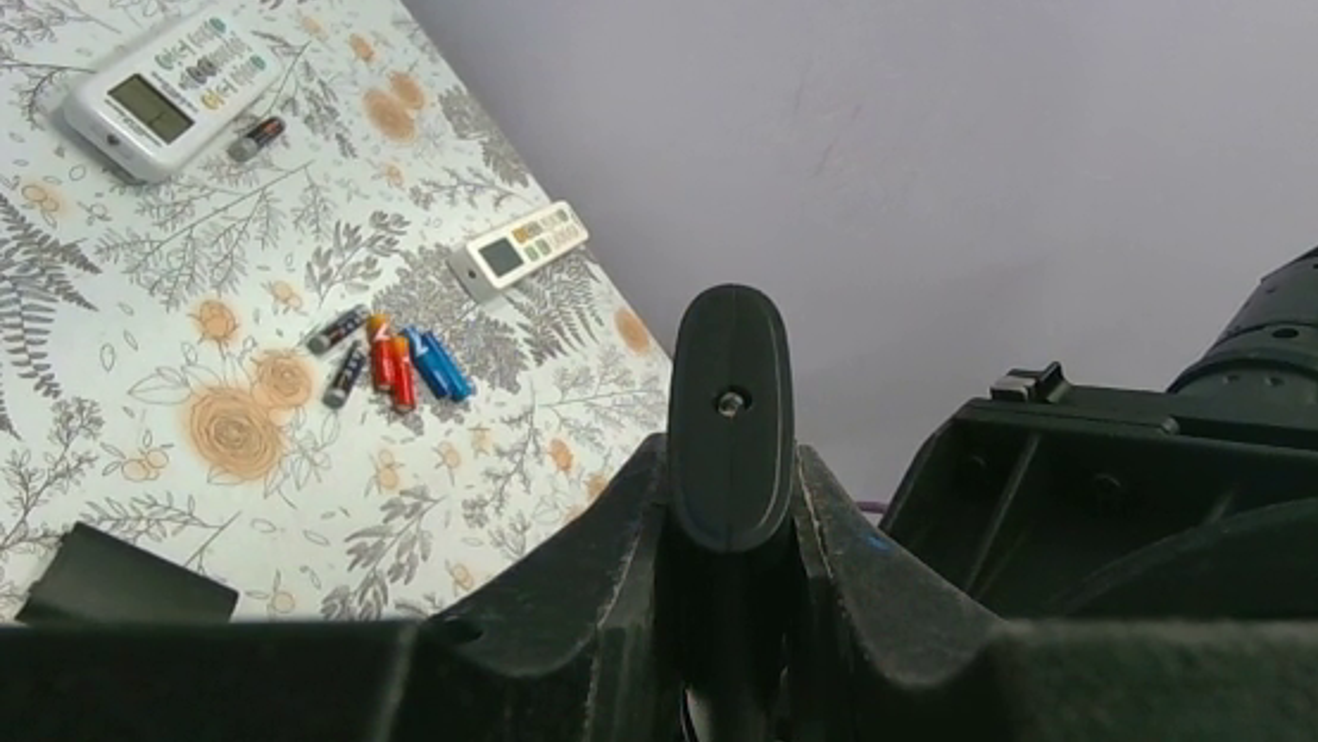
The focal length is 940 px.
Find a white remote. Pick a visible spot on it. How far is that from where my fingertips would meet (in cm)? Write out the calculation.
Where the fingertips would meet: pixel (734, 459), depth ≈ 14.9 cm
White remote: pixel (177, 89), depth ≈ 43.8 cm
Forward = object depth - fingertip depth = 43.8 - 14.9 = 28.9 cm
Right of the fingertips ≈ -26.7 cm
Down from the fingertips ≈ -14.0 cm
Straight-line distance = √(forward² + right² + down²) = √(28.9² + (-26.7)² + (-14.0)²) = 41.8 cm
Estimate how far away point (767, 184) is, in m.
0.745
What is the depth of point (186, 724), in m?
0.032
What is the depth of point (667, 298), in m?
0.798
